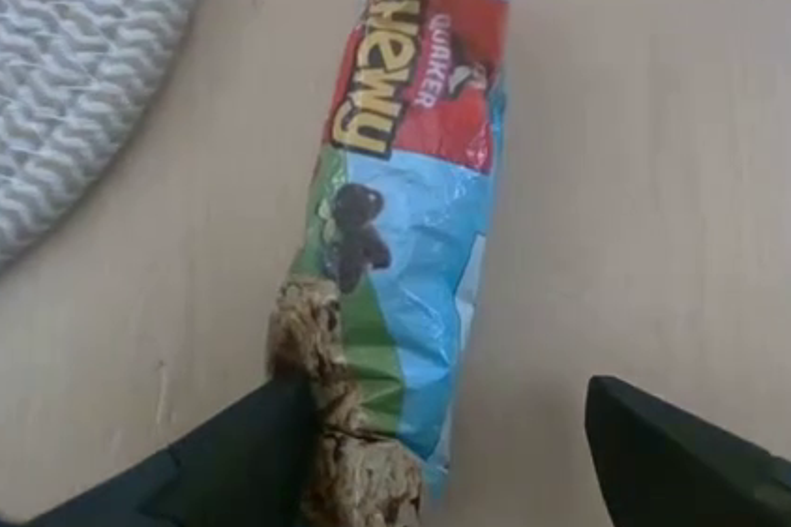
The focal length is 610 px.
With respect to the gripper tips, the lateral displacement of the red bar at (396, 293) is 10 mm to the left.
